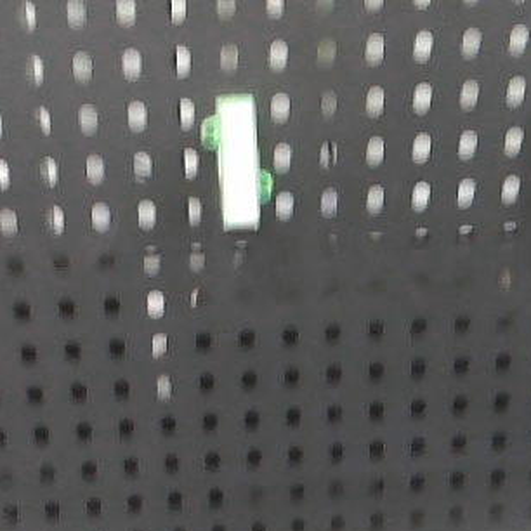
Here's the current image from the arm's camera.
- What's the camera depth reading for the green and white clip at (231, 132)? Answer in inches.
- 11 in
